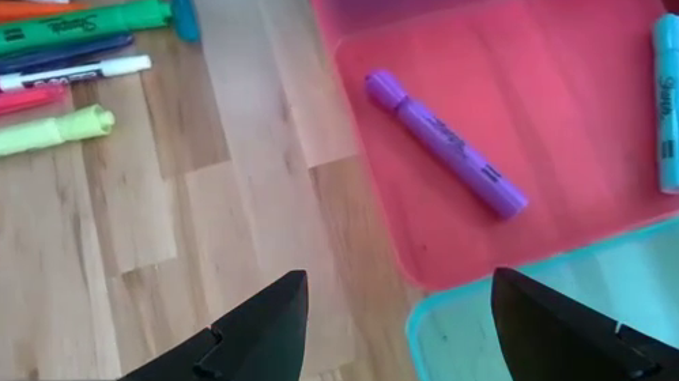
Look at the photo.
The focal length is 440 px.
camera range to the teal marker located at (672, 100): 26 cm
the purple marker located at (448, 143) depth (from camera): 26 cm
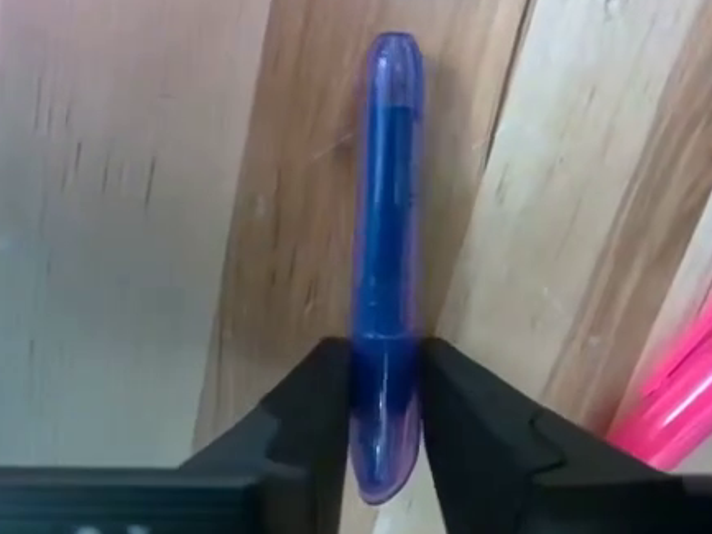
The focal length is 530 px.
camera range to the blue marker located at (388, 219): 8 cm
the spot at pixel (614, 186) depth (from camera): 9 cm
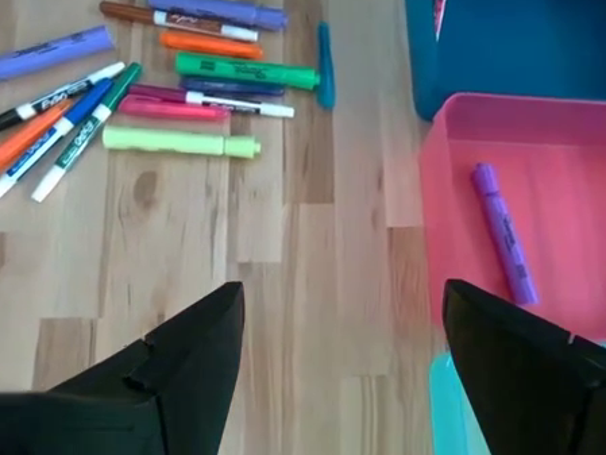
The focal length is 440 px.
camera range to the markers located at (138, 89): 36 cm
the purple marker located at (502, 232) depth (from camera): 36 cm
